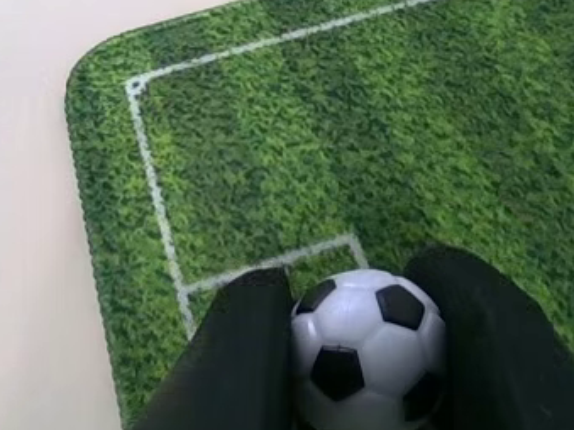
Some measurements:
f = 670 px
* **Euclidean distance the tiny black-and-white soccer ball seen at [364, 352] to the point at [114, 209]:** 0.055 m
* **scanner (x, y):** Scanner not found
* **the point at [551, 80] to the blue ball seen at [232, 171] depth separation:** Blue ball not found
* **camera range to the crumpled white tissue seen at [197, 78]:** Not found
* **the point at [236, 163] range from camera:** 0.117 m
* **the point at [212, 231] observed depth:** 0.111 m
